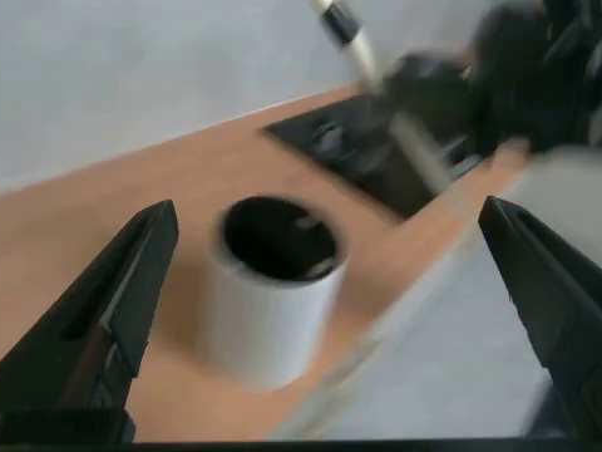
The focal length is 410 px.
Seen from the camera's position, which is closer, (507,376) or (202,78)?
(202,78)

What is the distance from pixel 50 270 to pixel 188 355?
24.3cm

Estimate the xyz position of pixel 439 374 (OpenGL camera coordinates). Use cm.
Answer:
(52.5, -56.3, -153.1)

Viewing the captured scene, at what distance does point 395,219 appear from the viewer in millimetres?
870

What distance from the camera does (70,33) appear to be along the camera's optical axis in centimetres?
67.2

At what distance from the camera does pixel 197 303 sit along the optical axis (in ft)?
1.943

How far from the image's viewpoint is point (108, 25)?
28.05 inches

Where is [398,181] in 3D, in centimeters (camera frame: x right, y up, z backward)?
(23.7, 10.8, -99.9)

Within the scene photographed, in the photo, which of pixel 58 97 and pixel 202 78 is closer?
pixel 58 97

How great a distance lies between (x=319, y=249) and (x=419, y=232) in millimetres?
446

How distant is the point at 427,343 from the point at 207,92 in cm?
125.2

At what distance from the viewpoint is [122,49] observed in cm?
75.9

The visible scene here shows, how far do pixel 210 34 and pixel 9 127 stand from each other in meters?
0.427

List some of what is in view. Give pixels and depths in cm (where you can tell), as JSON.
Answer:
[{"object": "knife", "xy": [360, 53]}, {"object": "holder", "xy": [265, 314], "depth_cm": 43.0}]

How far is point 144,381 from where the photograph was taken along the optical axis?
486 millimetres

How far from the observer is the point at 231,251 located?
427 mm

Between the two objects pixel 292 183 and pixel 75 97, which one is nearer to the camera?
pixel 75 97

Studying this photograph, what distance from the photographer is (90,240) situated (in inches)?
25.23
